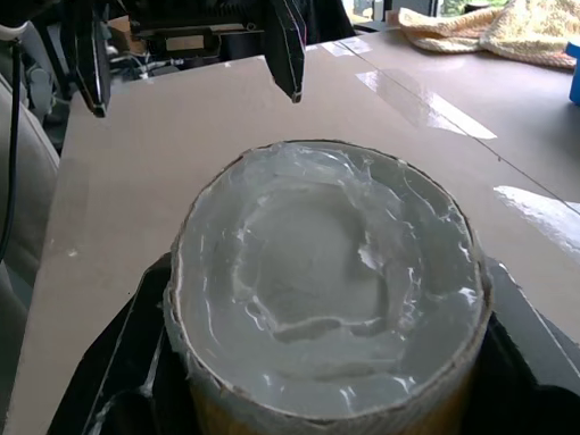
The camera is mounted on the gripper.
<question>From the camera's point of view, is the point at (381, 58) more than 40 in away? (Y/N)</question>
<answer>N</answer>
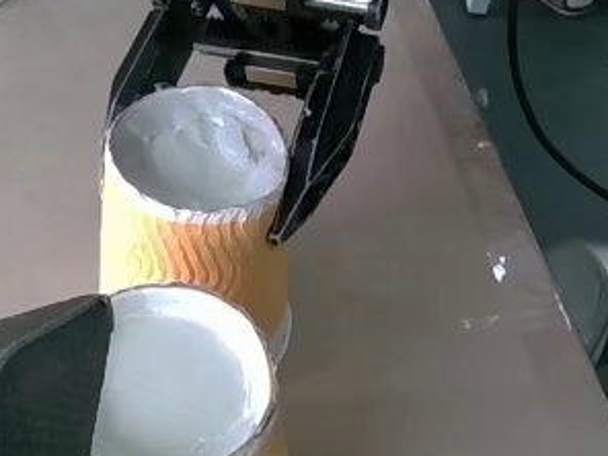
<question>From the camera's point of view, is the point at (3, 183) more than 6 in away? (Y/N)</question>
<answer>Y</answer>
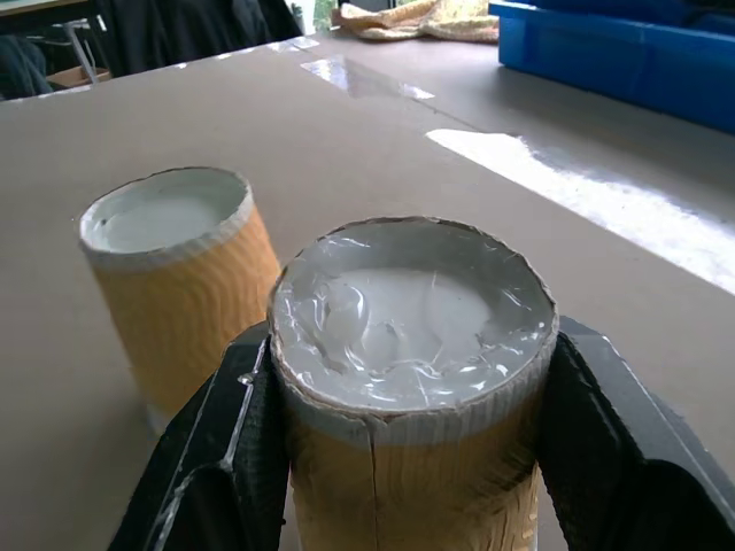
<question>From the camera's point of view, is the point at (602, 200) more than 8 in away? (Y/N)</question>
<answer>Y</answer>
